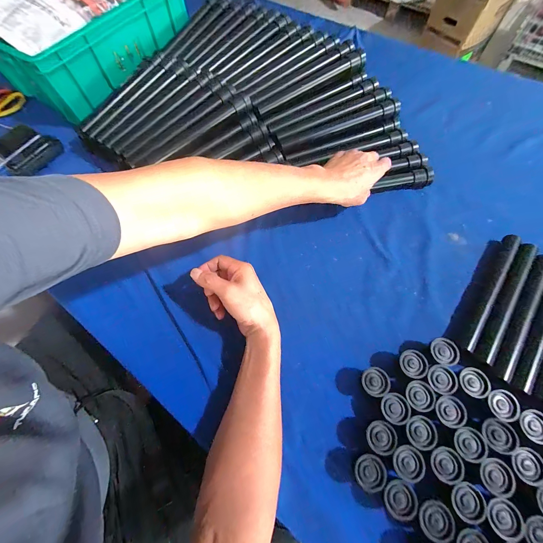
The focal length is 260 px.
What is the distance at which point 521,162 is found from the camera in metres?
0.497

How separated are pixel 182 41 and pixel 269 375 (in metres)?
0.751

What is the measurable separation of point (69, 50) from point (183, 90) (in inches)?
8.87

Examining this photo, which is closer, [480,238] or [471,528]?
[471,528]

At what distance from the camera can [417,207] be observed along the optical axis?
46.6 cm

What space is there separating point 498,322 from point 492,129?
43.4cm

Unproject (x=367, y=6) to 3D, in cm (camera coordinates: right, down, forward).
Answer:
(72.5, -200.9, 193.3)

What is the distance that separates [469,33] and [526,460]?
1.957 meters

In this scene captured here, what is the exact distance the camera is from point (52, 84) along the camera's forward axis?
0.503 m

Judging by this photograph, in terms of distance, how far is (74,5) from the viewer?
53.2 centimetres

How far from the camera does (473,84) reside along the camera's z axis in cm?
58.8

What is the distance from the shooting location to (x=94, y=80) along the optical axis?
0.570 m

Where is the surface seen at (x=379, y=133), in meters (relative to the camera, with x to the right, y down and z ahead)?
(0.223, -0.284, 0.525)

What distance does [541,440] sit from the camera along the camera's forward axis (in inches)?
11.53

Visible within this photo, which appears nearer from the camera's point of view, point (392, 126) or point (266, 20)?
point (392, 126)

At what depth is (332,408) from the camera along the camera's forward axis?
1.141 feet

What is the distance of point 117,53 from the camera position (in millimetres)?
568

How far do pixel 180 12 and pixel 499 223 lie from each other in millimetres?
841

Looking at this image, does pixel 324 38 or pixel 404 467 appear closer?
pixel 404 467

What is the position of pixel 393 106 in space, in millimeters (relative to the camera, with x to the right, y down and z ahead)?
(240, -323, 501)

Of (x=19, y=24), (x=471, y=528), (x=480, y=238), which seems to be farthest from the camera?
(x=19, y=24)

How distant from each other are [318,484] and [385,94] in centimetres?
67.0

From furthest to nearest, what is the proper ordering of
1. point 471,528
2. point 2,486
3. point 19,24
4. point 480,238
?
point 19,24, point 480,238, point 471,528, point 2,486
